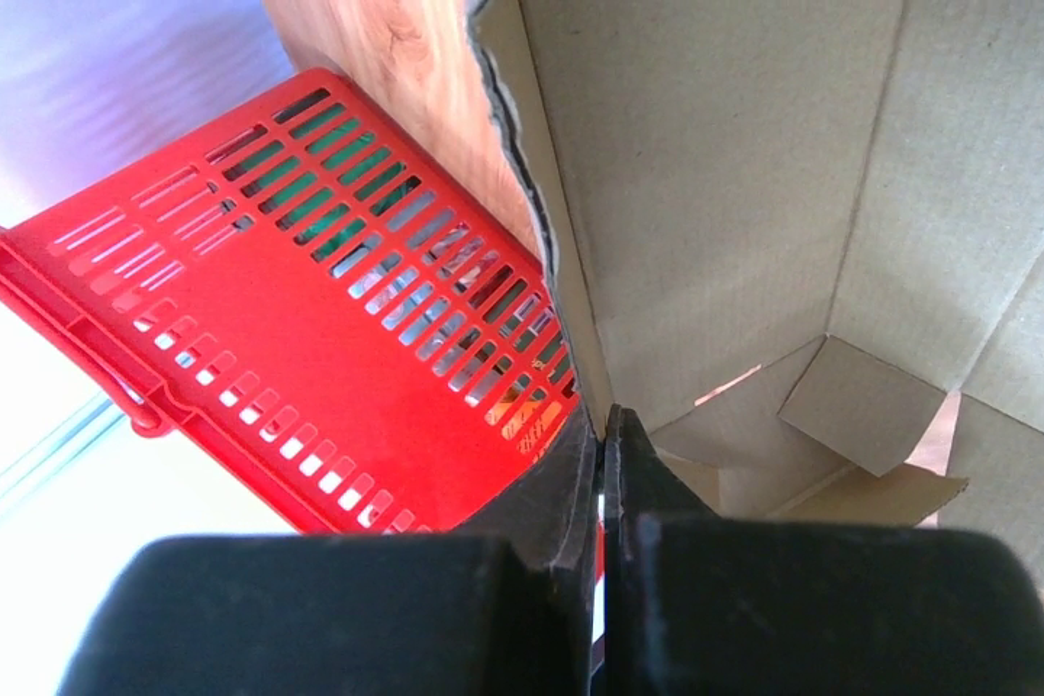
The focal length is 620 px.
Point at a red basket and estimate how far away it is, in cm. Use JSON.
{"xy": [280, 286], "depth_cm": 39.2}
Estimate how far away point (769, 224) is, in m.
0.17
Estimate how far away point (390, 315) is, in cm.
41.8
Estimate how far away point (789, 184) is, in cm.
16.0
